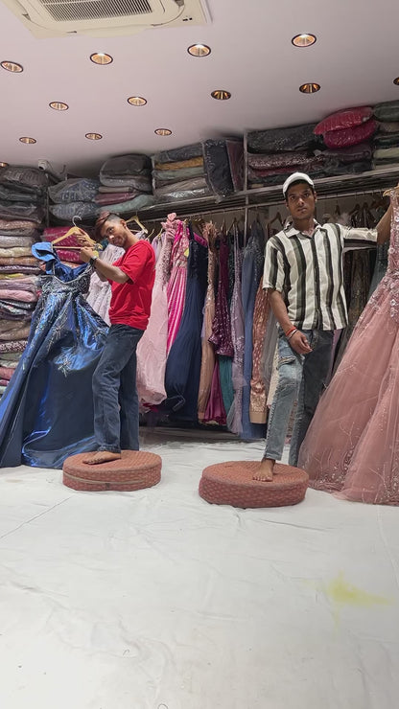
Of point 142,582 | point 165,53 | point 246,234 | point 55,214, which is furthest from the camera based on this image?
point 55,214

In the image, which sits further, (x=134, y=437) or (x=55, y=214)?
(x=55, y=214)

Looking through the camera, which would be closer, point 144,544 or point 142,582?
point 142,582

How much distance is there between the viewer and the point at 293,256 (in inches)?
87.7

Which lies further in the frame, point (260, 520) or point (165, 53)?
point (165, 53)

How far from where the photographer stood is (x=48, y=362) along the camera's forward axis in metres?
2.80

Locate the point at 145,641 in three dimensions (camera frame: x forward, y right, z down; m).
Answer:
(1.06, -0.11, 0.59)

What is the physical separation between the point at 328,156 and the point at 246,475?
7.06 feet

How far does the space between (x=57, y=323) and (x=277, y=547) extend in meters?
1.79

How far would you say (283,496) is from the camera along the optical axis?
1944 millimetres

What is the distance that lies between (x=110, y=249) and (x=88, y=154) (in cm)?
85

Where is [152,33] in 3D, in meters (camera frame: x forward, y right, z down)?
(2.42, -0.22, -1.51)

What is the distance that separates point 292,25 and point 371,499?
2127mm

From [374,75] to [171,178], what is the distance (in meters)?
1.53

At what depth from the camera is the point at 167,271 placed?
3.49 meters

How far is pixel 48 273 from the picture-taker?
9.77ft

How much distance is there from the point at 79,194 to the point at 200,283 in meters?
1.34

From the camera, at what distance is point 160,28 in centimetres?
238

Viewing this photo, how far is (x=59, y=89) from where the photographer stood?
3033 mm

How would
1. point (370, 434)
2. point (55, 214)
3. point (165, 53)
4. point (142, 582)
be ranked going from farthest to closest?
point (55, 214) → point (165, 53) → point (370, 434) → point (142, 582)

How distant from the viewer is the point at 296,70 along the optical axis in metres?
2.77

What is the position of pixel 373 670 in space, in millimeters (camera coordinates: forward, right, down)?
(966, 325, 589)

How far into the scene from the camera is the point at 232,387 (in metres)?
3.33
